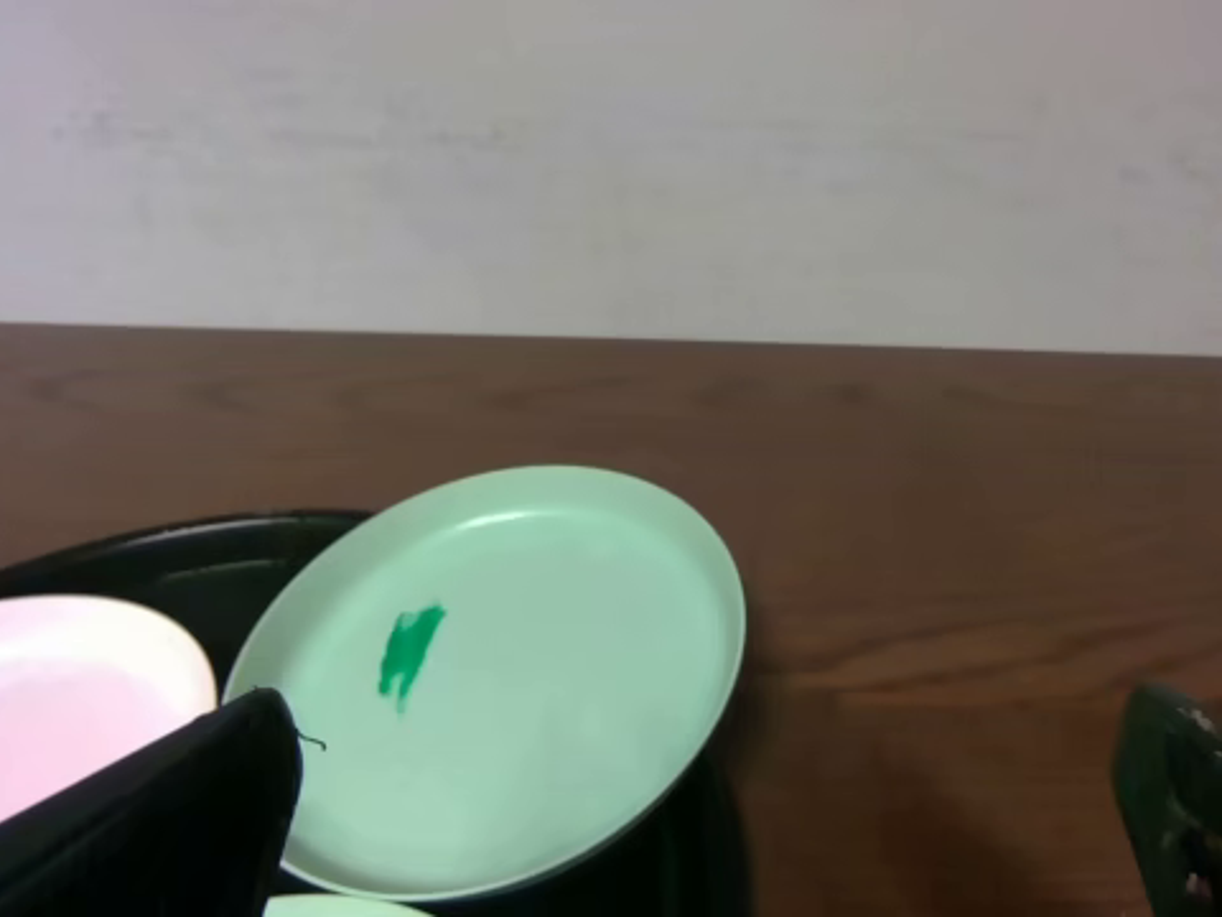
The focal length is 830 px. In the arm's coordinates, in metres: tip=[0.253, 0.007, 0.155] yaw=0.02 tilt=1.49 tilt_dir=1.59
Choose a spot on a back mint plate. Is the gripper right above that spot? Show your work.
Back mint plate: pixel (523, 689)
Where the gripper would land: below the image
Error right in the image ≈ -0.063 m
Error up in the image ≈ 0.152 m
Image right, in the arm's axes = (cos(yaw), sin(yaw)) = (cos(0.02), sin(0.02)) = (1.000, 0.020)
Image up, in the arm's axes = (-sin(yaw), cos(yaw)) = (-0.020, 1.000)
Move = error right × image right + error up × image up = -0.063 × (1.000, 0.020) + 0.152 × (-0.020, 1.000) = (-0.066, 0.151) m
Goal = tip + move = (0.253, 0.007) + (-0.066, 0.151) = (0.187, 0.158) m
Length of the move = √((-0.066)² + 0.151²) = 0.165 m
Lined up (within 0.02 m)? 0.165 ≥ 0.02, so no
